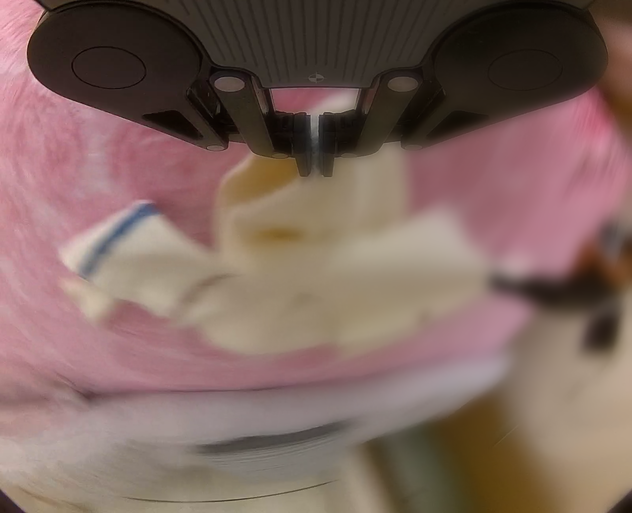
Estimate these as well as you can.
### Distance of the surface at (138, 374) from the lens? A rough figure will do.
16 in

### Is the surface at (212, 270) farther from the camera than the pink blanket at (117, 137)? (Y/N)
Y

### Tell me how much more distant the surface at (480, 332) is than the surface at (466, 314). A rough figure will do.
5 in

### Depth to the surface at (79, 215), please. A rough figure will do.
8 in

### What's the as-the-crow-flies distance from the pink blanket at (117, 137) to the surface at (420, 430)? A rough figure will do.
101 in

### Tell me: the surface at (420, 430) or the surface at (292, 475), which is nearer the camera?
The surface at (292, 475)

